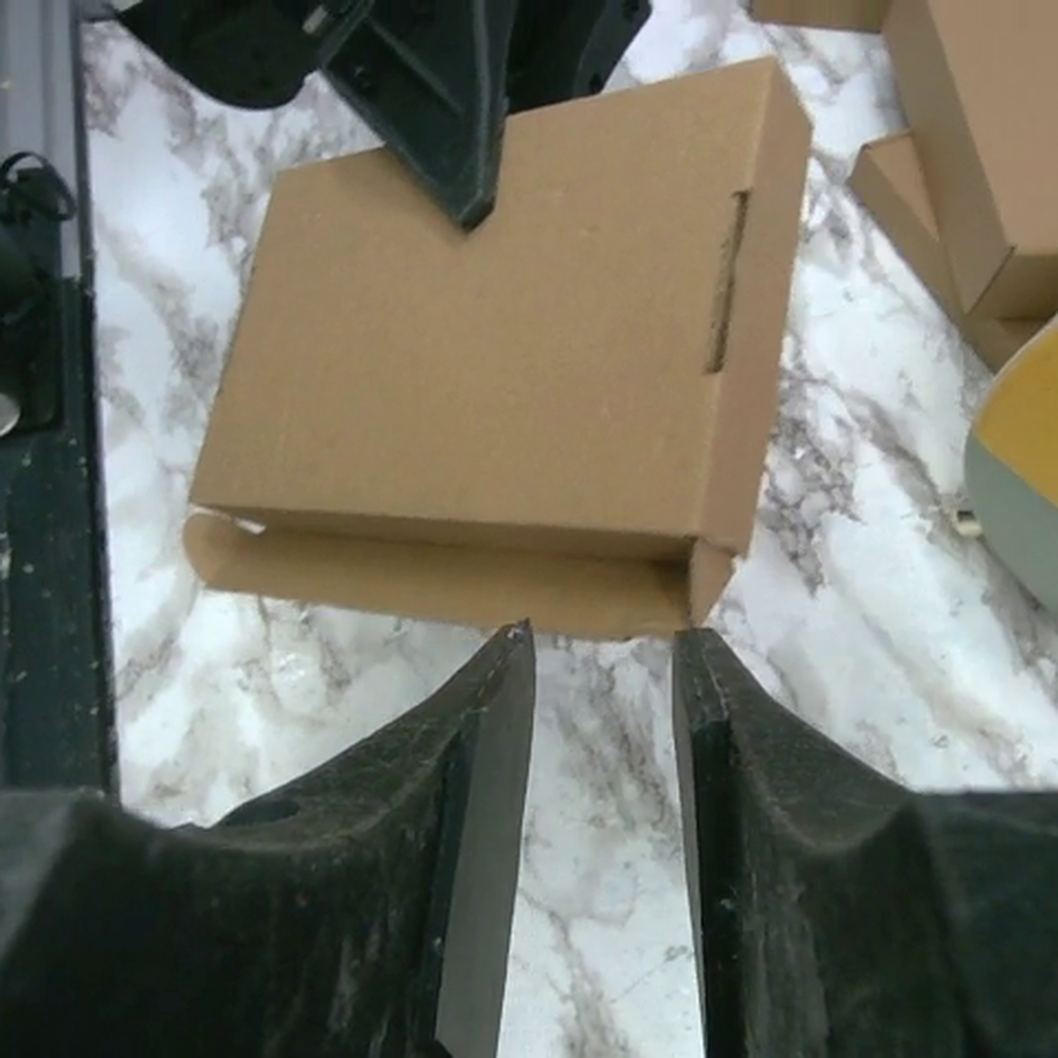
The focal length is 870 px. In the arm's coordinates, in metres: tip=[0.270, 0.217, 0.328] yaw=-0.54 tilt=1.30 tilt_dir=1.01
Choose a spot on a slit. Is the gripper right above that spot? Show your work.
Slit: pixel (728, 283)
Where the gripper would land: (580, 825)
Error right in the picture ≈ 0.032 m
Error up in the picture ≈ 0.101 m
Picture right, in the arm's axes = (cos(yaw), sin(yaw)) = (cos(-0.54), sin(-0.54)) = (0.858, -0.514)
Picture up, in the arm's axes = (-sin(yaw), cos(yaw)) = (0.514, 0.858)
Move = error right × picture right + error up × picture up = 0.032 × (0.858, -0.514) + 0.101 × (0.514, 0.858) = (0.079, 0.070) m
Goal = tip + move = (0.270, 0.217) + (0.079, 0.070) = (0.349, 0.287) m
Length of the move = √(0.079² + 0.070²) = 0.106 m
Lined up (within 0.02 m)? 0.106 ≥ 0.02, so no
